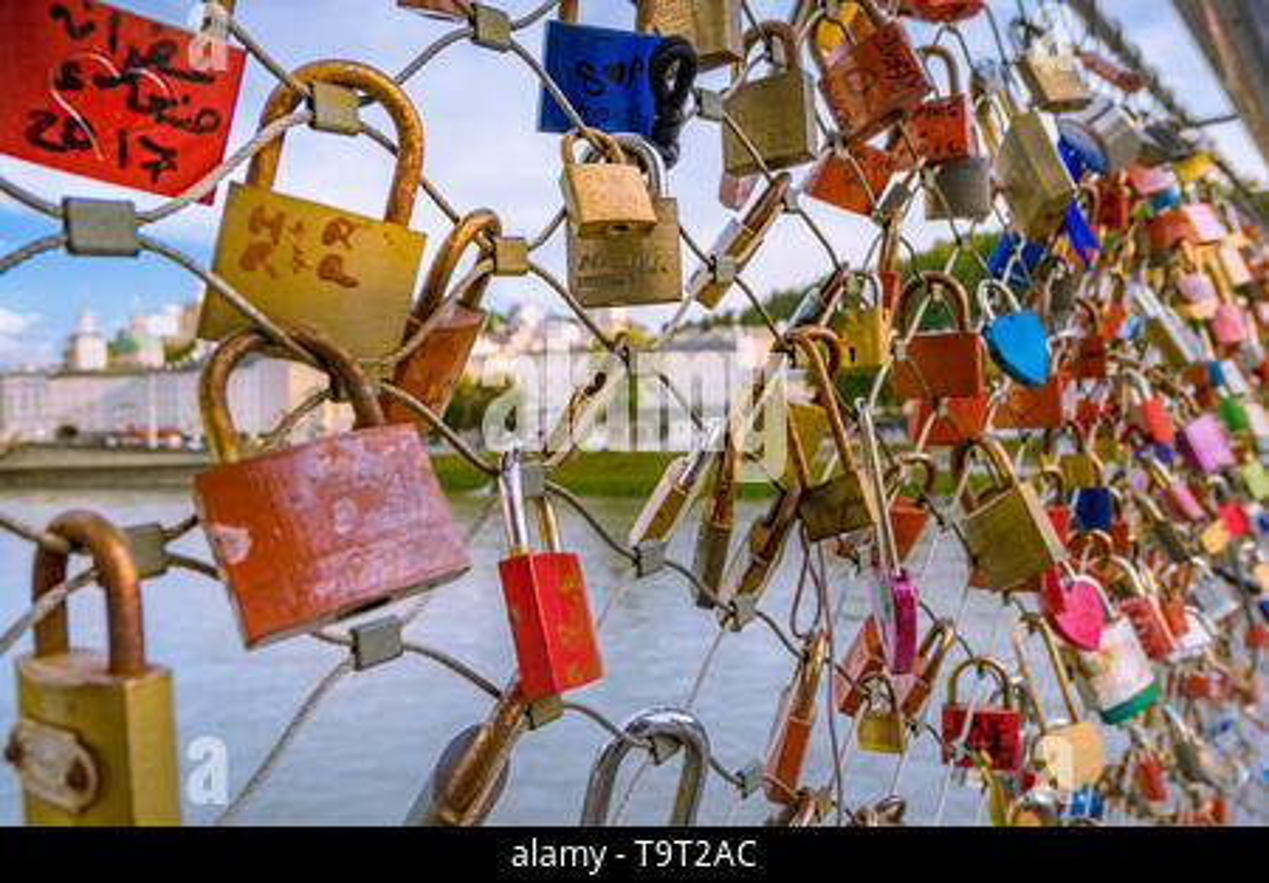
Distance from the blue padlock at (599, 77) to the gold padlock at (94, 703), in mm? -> 230
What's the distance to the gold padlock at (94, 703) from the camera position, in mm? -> 304
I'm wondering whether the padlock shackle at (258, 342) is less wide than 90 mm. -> Yes
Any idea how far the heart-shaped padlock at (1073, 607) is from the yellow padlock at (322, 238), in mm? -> 497
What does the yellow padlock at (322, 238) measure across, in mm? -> 45
